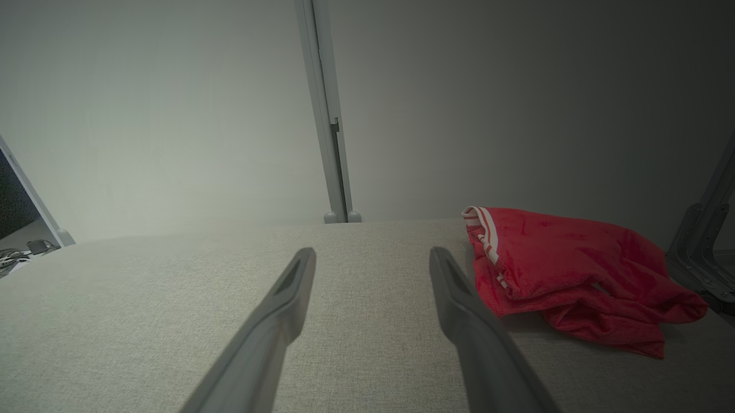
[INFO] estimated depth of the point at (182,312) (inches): 12.9
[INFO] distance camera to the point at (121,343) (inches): 11.6
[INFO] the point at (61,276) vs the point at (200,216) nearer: point at (61,276)
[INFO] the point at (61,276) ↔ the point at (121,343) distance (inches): 11.3
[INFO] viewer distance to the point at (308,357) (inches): 10.3
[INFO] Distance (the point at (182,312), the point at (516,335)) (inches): 14.3
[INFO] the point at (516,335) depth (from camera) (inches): 10.4
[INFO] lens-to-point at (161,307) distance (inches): 13.4
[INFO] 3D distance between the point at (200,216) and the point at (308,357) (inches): 31.8
